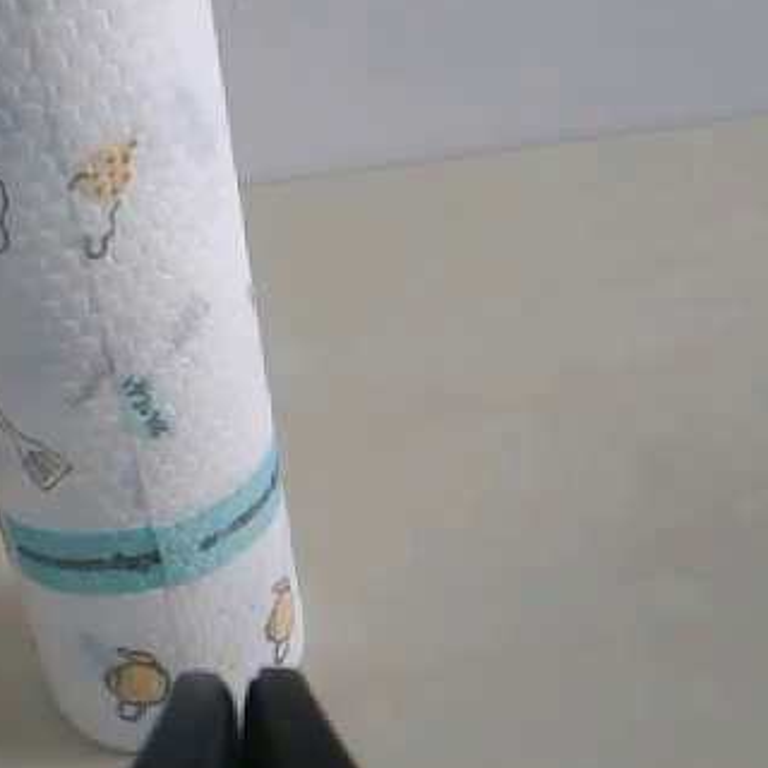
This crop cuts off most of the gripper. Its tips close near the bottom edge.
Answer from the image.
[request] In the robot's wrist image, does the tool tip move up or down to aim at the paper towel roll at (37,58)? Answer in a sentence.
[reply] The gripper should go up.
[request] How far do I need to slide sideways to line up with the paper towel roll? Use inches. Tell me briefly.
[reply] Looks like 1.6 inches to the left.
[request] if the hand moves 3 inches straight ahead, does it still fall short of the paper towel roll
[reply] yes
